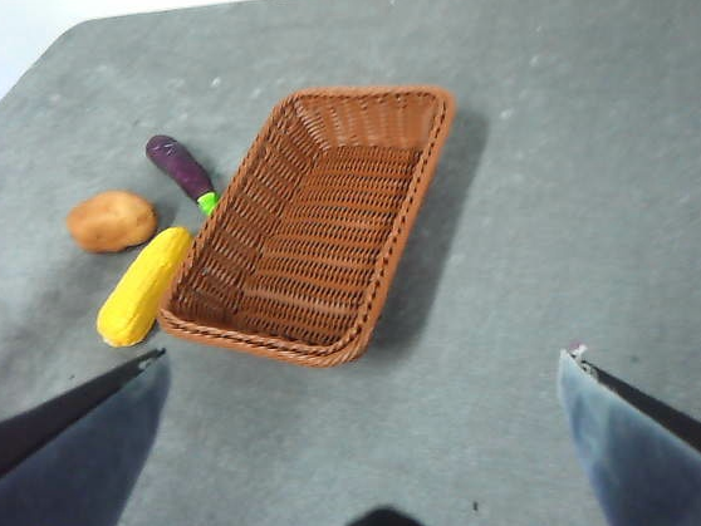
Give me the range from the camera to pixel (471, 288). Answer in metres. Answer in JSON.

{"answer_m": 0.455}

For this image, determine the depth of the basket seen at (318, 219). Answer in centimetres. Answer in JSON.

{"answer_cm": 54.7}

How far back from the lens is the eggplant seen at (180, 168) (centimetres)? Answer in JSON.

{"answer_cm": 61.6}

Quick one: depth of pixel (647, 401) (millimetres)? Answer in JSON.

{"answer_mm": 104}

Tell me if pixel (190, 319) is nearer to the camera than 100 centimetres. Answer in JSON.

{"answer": true}

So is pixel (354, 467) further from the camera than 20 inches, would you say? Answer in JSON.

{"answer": false}

